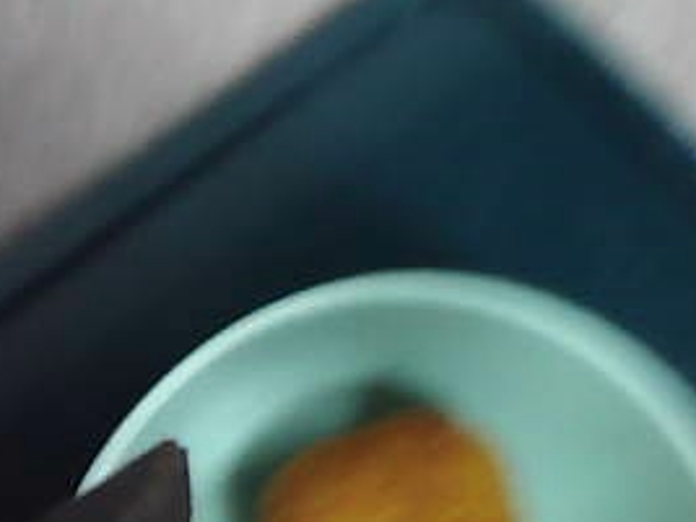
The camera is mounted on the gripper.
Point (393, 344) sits 9.3 inches from the camera.
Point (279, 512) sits 9.1 inches from the camera.
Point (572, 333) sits 8.9 inches from the camera.
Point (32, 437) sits 9.9 inches from the camera.
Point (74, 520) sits 4.2 inches from the camera.
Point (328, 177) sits 11.0 inches from the camera.
